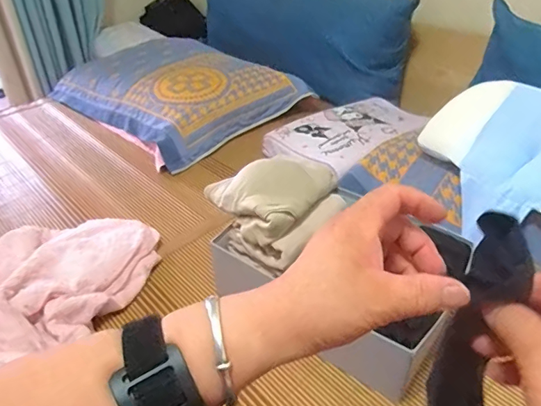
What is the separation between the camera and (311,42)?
1362mm

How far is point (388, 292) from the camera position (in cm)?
23.0

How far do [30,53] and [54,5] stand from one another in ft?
1.255

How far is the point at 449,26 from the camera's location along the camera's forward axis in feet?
3.985

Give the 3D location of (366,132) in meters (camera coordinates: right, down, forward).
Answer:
(0.222, -0.164, 1.043)

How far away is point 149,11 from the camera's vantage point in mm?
1967

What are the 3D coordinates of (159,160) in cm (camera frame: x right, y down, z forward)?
(-25.0, -9.6, 101.5)

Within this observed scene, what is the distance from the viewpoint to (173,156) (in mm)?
1017

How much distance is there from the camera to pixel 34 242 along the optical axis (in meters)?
0.794

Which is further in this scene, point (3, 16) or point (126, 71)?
point (3, 16)

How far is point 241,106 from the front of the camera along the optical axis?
1.130 m

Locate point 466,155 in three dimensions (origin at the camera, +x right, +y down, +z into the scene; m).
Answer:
(0.344, -0.084, 0.791)

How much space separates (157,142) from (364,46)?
2.100 feet

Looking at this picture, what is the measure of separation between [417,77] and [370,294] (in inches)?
47.00

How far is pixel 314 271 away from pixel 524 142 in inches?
26.31

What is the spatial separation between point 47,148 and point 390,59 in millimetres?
939

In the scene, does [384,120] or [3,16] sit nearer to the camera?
[384,120]

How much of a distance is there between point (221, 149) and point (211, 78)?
201 millimetres

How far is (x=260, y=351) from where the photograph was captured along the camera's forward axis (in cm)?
22.8

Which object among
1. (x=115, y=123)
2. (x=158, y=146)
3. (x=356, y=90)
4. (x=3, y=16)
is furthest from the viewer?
(x=3, y=16)

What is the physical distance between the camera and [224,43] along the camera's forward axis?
1604 millimetres

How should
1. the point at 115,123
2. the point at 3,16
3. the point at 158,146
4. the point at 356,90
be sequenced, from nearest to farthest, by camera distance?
1. the point at 158,146
2. the point at 115,123
3. the point at 356,90
4. the point at 3,16

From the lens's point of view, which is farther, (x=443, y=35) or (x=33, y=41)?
(x=33, y=41)
